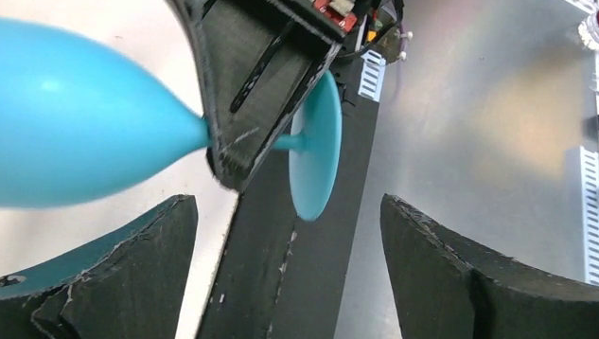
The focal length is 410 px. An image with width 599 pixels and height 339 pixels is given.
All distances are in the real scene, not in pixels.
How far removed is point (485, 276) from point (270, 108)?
0.443 feet

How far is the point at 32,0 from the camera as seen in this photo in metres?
0.394

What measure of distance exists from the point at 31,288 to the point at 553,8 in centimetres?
85.2

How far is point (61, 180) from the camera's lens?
15.1cm

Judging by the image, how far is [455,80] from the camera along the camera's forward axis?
57.0cm

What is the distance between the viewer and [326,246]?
1.425 feet

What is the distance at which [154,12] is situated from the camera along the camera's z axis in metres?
0.436

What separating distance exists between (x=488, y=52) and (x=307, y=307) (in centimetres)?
46.2

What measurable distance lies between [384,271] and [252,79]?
0.323 m

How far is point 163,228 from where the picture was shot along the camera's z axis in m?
0.112

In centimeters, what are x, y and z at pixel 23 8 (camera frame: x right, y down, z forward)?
(-27.3, -15.9, 38.9)

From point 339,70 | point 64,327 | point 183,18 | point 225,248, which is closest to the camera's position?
point 64,327

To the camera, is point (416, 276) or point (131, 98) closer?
point (416, 276)

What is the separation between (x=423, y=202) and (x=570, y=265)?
234 mm

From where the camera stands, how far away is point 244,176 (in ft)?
0.632

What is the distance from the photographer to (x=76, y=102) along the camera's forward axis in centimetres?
14.5

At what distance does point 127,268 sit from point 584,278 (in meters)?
0.635

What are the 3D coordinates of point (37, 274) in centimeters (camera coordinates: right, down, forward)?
(-5.0, 2.0, 7.7)

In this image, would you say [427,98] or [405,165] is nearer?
[405,165]

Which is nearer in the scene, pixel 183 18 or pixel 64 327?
pixel 64 327

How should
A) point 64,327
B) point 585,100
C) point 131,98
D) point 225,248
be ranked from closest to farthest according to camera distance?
point 64,327, point 131,98, point 225,248, point 585,100

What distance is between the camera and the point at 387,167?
490 mm

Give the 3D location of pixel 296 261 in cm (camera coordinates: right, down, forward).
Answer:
(-0.3, 9.3, 41.8)
